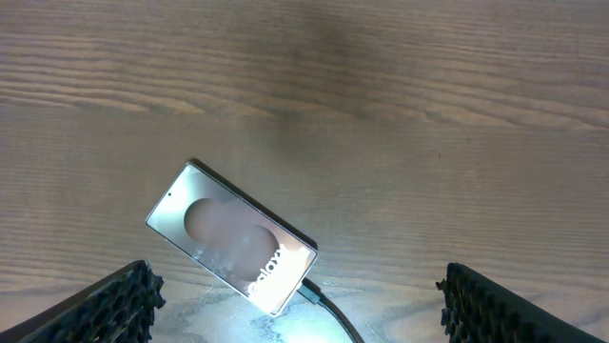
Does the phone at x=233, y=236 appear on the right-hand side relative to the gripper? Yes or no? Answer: no
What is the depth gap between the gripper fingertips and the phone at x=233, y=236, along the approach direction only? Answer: around 17.8 centimeters
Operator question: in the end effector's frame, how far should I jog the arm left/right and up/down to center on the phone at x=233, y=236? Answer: 7.3 centimeters left, 12.2 centimeters down
